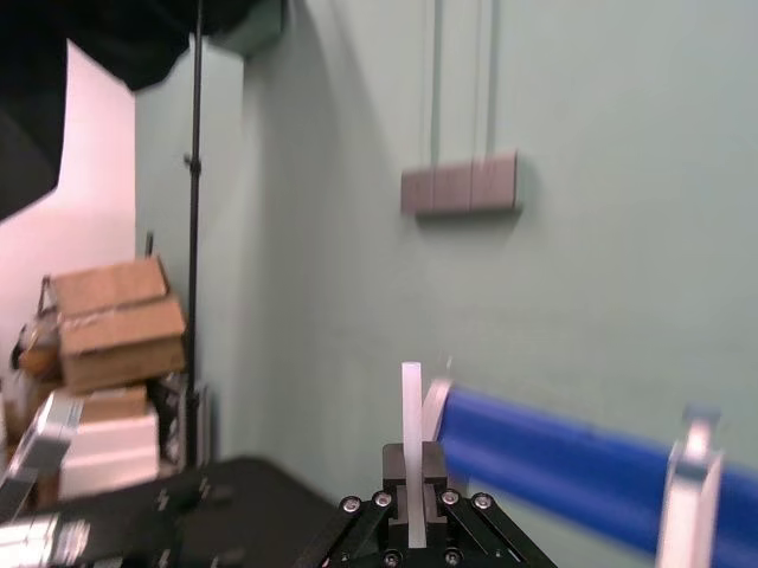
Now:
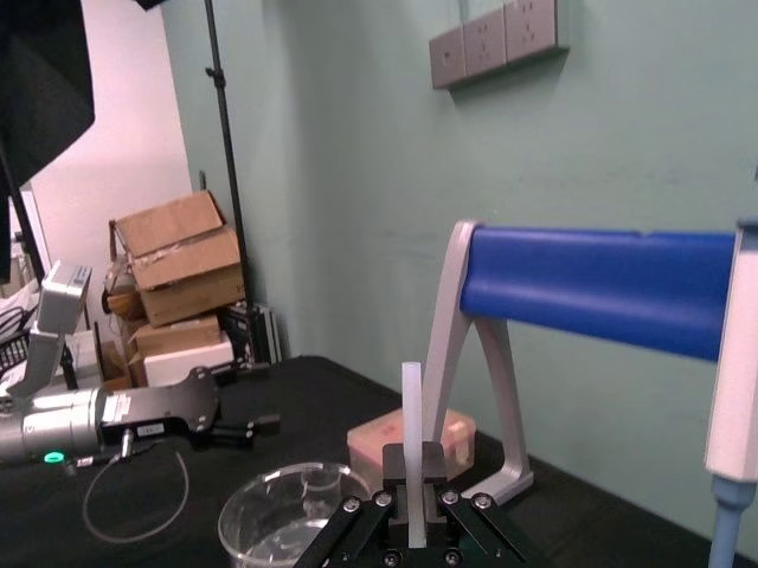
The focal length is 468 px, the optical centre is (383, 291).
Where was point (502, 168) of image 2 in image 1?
[457, 295]
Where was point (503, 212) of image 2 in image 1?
[455, 334]
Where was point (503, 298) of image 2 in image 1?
[473, 462]
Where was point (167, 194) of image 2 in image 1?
[107, 250]
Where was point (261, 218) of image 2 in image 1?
[208, 292]
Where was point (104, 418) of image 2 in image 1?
[58, 553]
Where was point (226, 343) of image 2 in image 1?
[152, 419]
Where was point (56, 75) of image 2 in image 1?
[26, 139]
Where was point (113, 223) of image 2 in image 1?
[47, 279]
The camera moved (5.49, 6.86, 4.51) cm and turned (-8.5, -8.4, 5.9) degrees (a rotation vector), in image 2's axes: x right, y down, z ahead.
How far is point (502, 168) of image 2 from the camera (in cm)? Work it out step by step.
In image 1: (457, 295)
Lens distortion: small
Corrected for the turn = (457, 295) rotated by (8.5, 8.4, -5.9) degrees = (527, 212)
Disparity in y = 212 − 168 = 44 px
Pixels from centre = 212 − 291 = -79 px
Depth = (focal length × move down − pixels from centre × move ahead) / disparity = (468 × 6.86 − (-79) × 4.51) / 44 = (3210.48 − (-356.29)) / 44 = 3566.77 / 44 = 81.1 cm
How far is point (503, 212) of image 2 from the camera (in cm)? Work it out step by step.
In image 1: (455, 334)
Lens distortion: small
Corrected for the turn = (455, 334) rotated by (8.5, 8.4, -5.9) degrees = (528, 253)
Disparity in y = 253 − 212 = 41 px
Pixels from centre = 253 − 291 = -38 px
Depth = (focal length × move down − pixels from centre × move ahead) / disparity = (468 × 6.86 − (-38) × 4.51) / 41 = (3210.48 − (-171.38)) / 41 = 3381.86 / 41 = 82.5 cm
